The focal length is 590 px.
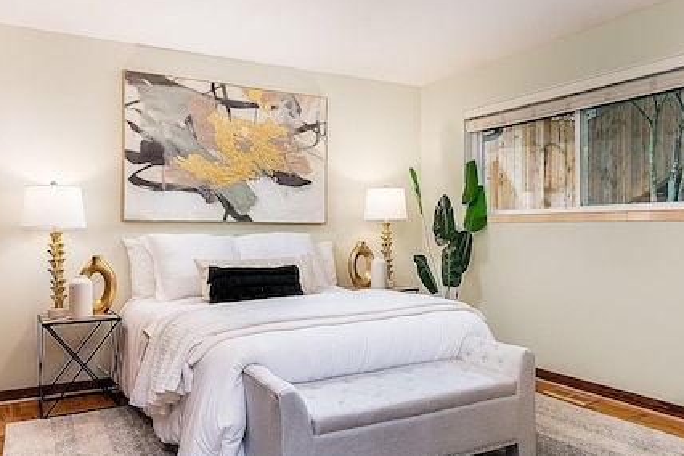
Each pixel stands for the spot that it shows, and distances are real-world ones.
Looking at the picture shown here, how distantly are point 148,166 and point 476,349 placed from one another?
2.65 metres

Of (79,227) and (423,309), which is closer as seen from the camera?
(423,309)

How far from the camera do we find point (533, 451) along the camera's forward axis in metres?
2.67

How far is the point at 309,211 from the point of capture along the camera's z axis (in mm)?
4883

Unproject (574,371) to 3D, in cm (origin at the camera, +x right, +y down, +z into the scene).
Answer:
(160, 99, 400)

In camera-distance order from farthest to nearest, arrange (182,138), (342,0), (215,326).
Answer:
(182,138) > (342,0) > (215,326)

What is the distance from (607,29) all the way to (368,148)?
2.18 metres

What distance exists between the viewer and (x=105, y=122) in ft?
13.7

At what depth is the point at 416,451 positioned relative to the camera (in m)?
2.36

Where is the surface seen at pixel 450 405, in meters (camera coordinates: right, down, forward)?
(0.45, 0.74, 2.44)

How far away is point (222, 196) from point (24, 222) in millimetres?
1352

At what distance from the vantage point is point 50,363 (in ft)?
13.1

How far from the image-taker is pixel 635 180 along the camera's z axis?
370 cm

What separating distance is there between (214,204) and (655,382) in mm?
3208

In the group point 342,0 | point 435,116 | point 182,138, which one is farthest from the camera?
point 435,116

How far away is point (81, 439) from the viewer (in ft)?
10.4

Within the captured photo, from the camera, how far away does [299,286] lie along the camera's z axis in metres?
3.87

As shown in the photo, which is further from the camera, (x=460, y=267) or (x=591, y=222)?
(x=460, y=267)

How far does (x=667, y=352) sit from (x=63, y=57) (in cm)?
425

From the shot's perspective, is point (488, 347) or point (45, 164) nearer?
point (488, 347)

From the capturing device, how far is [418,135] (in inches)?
217

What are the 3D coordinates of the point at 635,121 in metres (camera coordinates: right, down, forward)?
(1.88, -0.68, 3.71)

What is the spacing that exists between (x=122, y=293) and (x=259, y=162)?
1.38 metres
